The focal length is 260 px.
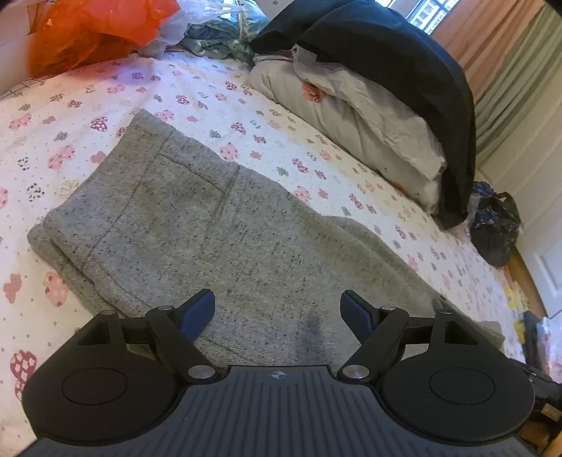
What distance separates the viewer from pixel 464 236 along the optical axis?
651 mm

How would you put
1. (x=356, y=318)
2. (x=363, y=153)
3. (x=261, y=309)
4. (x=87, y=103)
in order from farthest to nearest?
(x=363, y=153) → (x=87, y=103) → (x=261, y=309) → (x=356, y=318)

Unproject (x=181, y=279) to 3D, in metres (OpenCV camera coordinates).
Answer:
(-0.056, 0.025, 0.145)

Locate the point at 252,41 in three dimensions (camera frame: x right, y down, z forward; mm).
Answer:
(-65, -499, 529)

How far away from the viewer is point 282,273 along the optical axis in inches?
7.43

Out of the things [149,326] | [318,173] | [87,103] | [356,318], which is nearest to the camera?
[149,326]

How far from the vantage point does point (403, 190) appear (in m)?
0.56

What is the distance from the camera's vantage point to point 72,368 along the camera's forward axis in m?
0.05

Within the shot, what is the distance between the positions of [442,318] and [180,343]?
3.75 inches

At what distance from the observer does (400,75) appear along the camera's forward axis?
422 millimetres

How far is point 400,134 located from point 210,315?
0.52 meters

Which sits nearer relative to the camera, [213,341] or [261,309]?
[213,341]

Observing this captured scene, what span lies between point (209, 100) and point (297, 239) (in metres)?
0.32

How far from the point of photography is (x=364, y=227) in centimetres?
30.7

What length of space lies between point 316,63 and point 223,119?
0.28 meters

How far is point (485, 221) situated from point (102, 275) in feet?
3.16

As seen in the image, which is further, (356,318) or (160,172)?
(160,172)

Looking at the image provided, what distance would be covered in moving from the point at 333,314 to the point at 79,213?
0.637ft

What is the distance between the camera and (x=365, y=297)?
0.24 m

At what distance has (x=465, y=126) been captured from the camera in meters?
0.48

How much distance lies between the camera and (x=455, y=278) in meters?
0.45

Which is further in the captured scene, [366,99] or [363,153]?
[363,153]

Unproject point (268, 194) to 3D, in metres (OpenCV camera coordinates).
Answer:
(-0.007, -0.035, 0.216)
